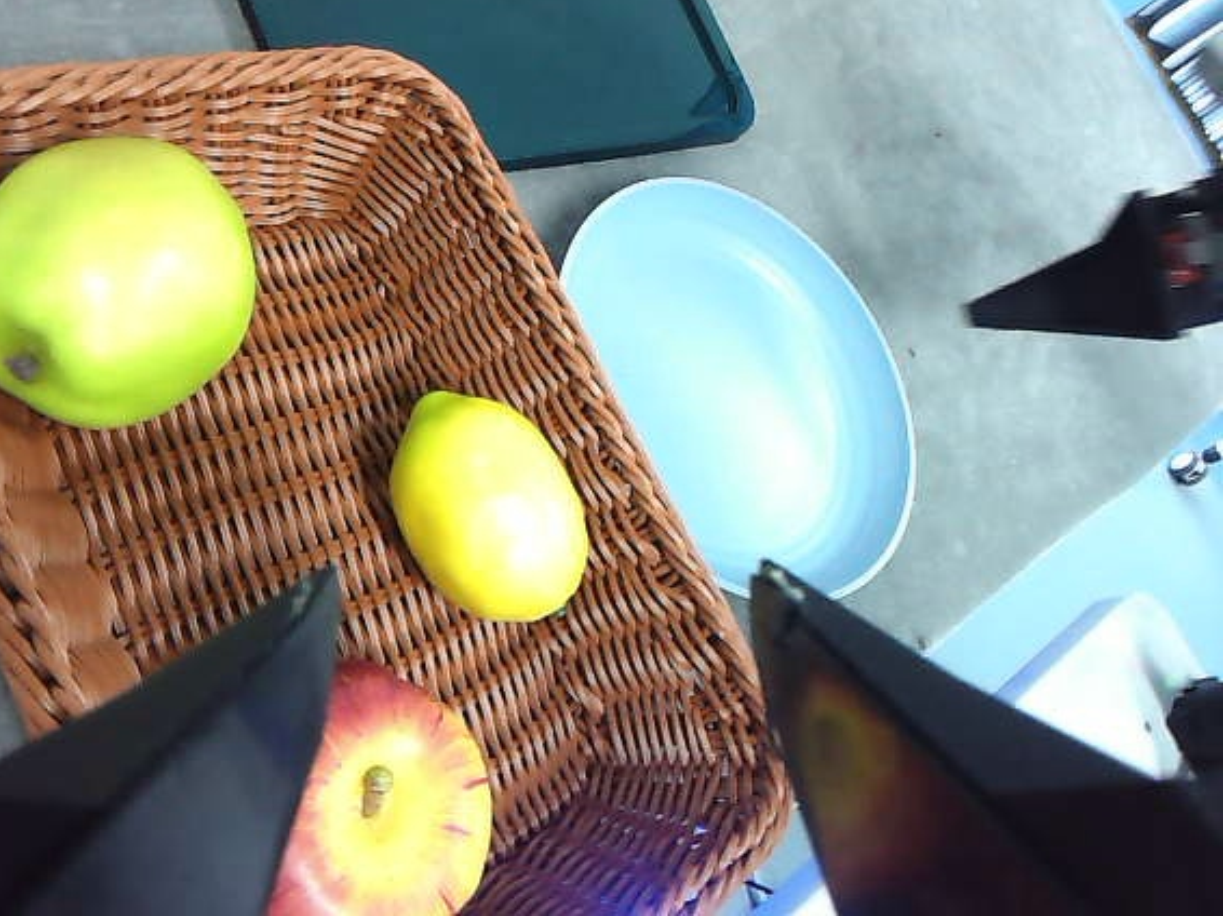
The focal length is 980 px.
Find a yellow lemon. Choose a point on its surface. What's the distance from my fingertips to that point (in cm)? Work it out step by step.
Where the fingertips would meet: pixel (547, 596), depth ≈ 13.3 cm
Yellow lemon: pixel (489, 504), depth ≈ 29.5 cm
Ahead = object depth − fingertip depth = 29.5 − 13.3 = 16.2 cm
Right of the fingertips ≈ -1.8 cm
Down from the fingertips ≈ 0.5 cm
Distance = √(ahead² + right² + down²) = √(16.2² + (-1.8)² + 0.5²) = 16.3 cm
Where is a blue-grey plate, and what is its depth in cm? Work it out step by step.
Location: (748, 376)
Edge pixels: (652, 181), (866, 583)
Apparent size = √((866 − 652)² + (583 − 181)²) = 455 px
Actual size ≈ 20.3 cm
Depth = focal length × actual size / apparent size = 980 × 20.3 / 455 = 43.7 cm
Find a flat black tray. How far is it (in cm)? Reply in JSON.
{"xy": [465, 9], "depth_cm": 46.4}
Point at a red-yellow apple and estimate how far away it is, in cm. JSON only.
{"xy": [383, 817], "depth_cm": 23.2}
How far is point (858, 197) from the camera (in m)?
0.575
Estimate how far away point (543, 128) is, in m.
0.459
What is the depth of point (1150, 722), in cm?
52.6
